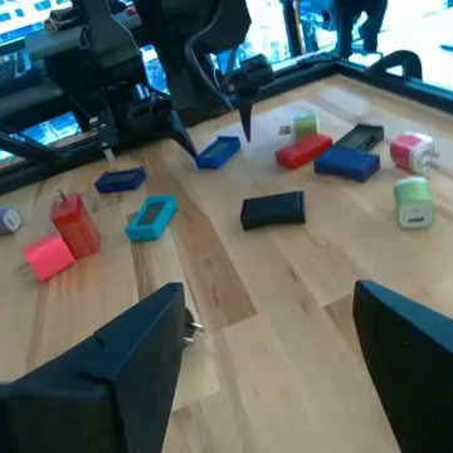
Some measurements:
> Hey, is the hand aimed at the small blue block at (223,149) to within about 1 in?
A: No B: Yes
A
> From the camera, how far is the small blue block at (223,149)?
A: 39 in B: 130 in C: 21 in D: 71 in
C
